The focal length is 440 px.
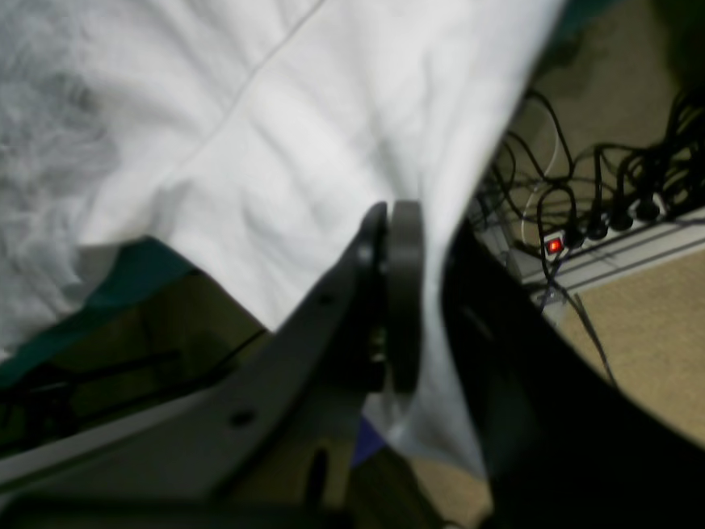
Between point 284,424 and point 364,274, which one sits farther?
point 364,274

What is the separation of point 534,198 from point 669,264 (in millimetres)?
259

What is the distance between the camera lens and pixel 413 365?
98mm

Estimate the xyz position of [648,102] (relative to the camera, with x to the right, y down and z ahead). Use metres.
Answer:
(0.489, -0.269, 0.661)

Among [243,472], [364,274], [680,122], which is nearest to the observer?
[243,472]

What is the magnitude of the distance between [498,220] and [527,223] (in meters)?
0.058

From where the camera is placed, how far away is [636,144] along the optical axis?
679mm

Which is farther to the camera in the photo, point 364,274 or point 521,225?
point 521,225

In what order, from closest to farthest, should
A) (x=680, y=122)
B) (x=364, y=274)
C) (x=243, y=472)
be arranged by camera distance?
(x=243, y=472) → (x=364, y=274) → (x=680, y=122)

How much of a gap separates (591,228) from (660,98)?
236mm

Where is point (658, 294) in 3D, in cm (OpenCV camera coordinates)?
(53.3, 5.3, 70.1)

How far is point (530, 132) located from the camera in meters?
0.794

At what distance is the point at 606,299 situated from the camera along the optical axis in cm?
75.8

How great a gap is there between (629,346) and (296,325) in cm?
84.4

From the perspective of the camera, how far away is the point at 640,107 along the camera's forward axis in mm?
669

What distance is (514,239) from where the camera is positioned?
822 mm

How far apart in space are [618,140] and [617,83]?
96mm

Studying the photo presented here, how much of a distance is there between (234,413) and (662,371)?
0.867m

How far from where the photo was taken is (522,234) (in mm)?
813

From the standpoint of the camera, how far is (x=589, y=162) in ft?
2.385

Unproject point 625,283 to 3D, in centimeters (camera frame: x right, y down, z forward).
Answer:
(49.2, 3.4, 73.5)

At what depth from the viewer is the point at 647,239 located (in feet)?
2.201

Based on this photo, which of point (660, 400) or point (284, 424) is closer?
point (284, 424)
